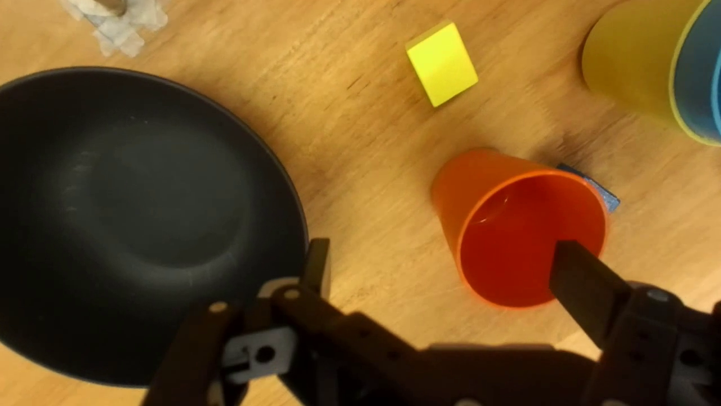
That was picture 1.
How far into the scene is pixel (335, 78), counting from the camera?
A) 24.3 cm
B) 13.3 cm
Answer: A)
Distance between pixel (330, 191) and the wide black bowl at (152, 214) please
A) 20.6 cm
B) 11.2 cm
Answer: B)
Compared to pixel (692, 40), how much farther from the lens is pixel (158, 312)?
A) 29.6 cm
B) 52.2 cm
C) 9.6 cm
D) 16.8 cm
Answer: C)
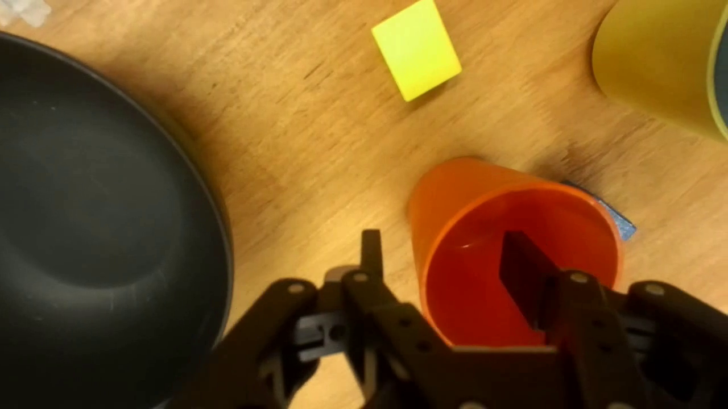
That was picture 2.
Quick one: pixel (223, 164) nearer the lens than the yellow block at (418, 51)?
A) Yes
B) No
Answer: B)
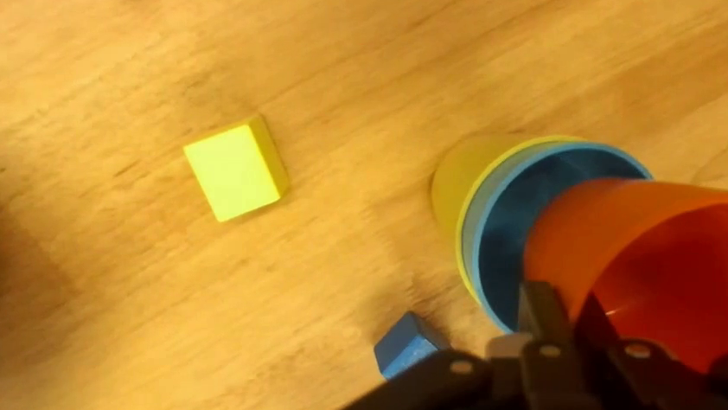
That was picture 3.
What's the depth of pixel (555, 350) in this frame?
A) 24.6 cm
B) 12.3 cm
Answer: B)
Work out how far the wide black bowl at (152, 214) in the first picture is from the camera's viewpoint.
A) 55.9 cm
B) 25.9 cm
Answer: B)
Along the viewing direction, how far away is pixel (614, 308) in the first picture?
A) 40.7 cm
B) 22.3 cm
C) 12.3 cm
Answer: C)
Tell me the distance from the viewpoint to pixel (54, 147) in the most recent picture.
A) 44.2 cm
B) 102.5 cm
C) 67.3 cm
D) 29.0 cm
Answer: D)
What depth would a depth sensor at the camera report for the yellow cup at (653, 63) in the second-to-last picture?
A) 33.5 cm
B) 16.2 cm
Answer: B)
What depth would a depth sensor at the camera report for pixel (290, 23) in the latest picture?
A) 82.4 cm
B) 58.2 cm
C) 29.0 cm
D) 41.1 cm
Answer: C)
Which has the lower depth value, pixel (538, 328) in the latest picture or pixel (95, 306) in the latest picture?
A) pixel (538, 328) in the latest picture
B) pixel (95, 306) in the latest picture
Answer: A)
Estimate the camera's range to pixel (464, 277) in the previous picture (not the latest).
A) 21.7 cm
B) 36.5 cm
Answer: A)
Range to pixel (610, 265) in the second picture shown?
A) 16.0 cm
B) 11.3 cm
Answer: A)
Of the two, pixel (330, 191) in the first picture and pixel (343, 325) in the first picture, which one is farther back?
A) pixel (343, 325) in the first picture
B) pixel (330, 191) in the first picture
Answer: B)
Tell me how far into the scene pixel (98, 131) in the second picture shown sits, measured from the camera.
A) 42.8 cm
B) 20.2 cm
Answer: B)
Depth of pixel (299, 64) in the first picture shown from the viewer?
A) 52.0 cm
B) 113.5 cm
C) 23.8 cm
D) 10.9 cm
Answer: C)
